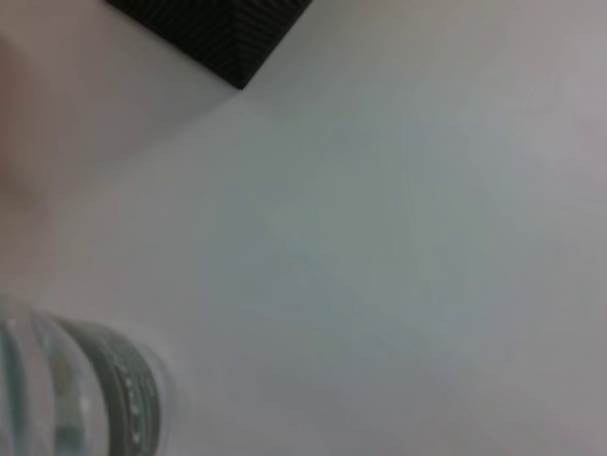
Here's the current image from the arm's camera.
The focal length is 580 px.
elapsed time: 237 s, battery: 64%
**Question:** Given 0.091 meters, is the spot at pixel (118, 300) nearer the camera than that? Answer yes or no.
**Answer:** no

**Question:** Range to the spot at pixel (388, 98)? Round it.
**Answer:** roughly 0.22 meters

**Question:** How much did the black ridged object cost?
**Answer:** Can't tell from the photo.

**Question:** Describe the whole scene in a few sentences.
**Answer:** A plain, pale surface fills most of the view and is mostly empty. A black, ridged object with a pointed corner comes in at the top, and a rounded, clear-looking object with greenish-grey bands is partly visible at the lower left. The image is somewhat blurry, with a soft reddish tint along the left edge.

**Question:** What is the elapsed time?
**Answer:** 237 s

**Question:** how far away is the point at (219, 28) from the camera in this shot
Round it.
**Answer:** roughly 0.18 meters

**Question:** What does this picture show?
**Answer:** It shows a mostly bare, pale surface with a black ridged object and a rounded, banded object each partly in view at the edges.

